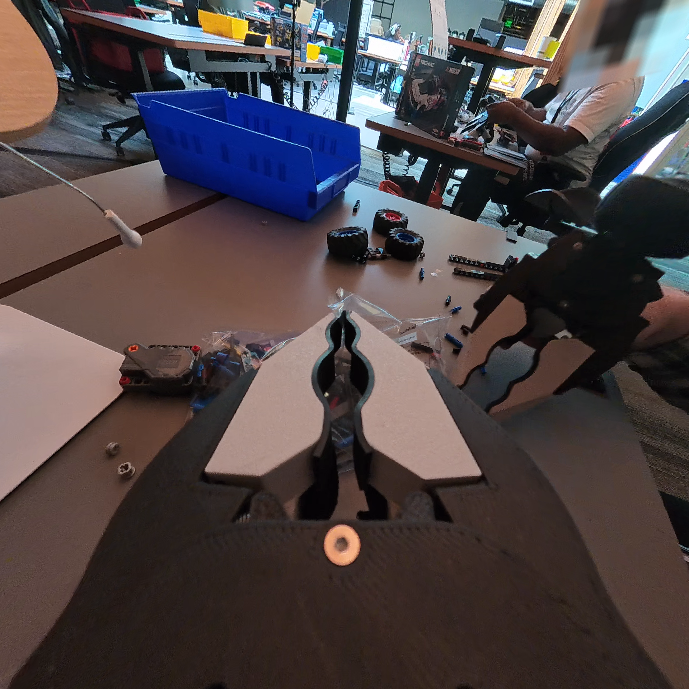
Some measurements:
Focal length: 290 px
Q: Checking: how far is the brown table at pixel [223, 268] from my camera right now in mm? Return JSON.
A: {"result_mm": 340}
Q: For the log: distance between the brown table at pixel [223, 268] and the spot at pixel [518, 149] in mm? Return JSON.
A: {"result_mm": 1935}
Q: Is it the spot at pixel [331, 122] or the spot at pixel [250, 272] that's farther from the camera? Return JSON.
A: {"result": "spot at pixel [331, 122]"}
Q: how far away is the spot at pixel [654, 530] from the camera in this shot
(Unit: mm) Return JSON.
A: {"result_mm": 216}
